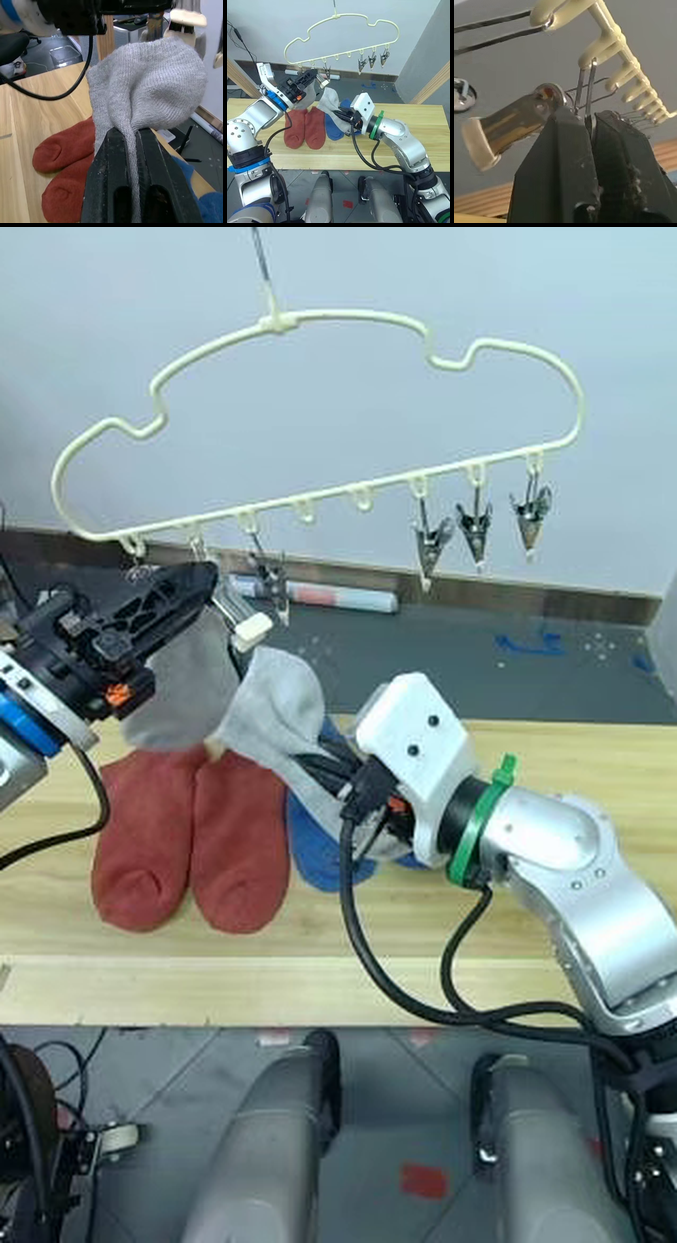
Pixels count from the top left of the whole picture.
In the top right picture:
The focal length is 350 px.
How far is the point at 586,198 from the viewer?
0.064m

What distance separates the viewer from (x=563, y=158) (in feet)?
0.230

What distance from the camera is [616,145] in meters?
0.079

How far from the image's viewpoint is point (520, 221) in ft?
0.210

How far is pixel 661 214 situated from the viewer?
64 mm

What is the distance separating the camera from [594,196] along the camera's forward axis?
0.214 feet

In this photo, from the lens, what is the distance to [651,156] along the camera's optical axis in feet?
0.253

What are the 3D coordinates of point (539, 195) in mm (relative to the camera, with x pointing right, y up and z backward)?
(-5, -16, -67)

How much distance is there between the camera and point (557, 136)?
0.076 metres

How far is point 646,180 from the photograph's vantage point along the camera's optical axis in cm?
7.0
